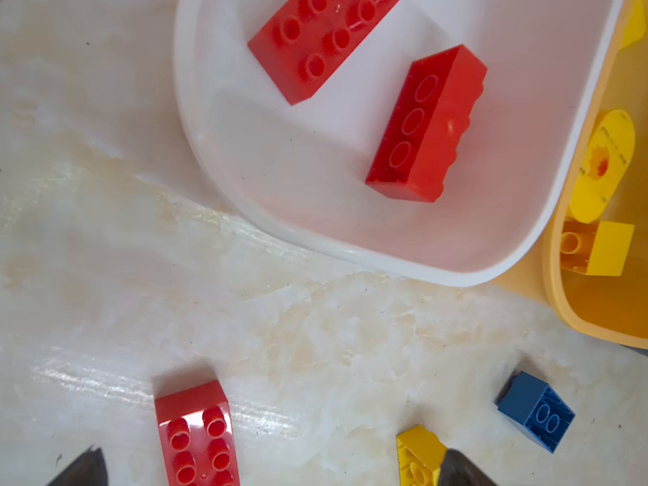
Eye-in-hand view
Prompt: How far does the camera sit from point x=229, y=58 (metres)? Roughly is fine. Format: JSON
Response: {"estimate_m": 0.16}

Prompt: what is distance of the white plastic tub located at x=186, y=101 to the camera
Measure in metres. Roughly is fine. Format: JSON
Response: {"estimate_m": 0.10}

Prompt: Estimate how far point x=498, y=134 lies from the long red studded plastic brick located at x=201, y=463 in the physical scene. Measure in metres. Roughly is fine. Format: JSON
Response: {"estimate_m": 0.20}

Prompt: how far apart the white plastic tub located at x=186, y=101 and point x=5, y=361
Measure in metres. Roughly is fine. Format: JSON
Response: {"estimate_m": 0.13}

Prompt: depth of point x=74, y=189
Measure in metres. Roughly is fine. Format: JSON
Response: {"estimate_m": 0.14}

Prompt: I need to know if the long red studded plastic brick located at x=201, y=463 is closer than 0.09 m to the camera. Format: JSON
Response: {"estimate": false}

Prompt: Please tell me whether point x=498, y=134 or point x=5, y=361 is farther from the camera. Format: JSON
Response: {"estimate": "point x=498, y=134"}

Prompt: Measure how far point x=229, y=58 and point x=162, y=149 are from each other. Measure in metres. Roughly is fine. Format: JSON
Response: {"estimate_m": 0.05}

